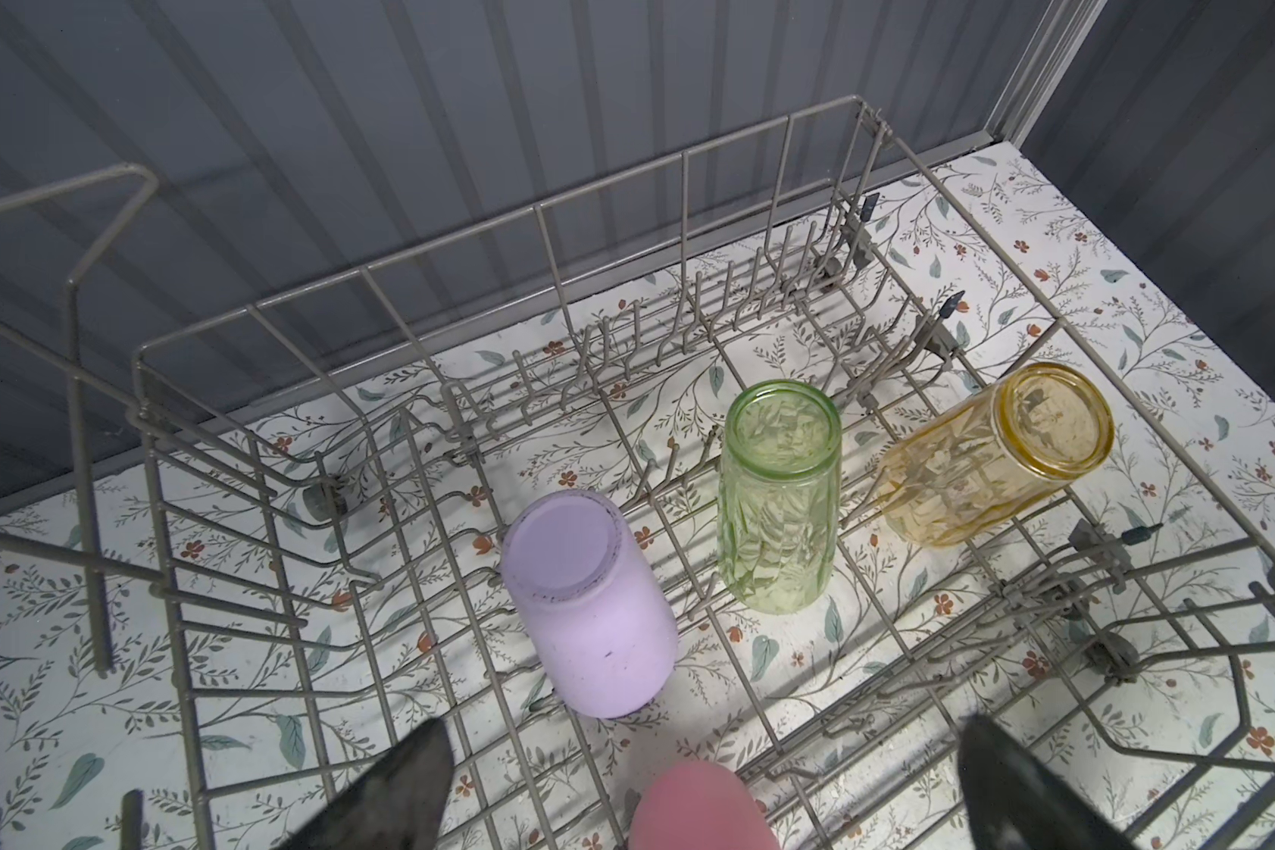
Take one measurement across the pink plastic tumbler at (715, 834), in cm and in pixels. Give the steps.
Real size ≈ 7.3 cm
Endpoints: (629, 834), (773, 834)
Size in pixels = 773 − 629 = 144 px
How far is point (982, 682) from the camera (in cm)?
38.0
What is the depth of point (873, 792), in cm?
34.8
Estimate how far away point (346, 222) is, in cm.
38.6
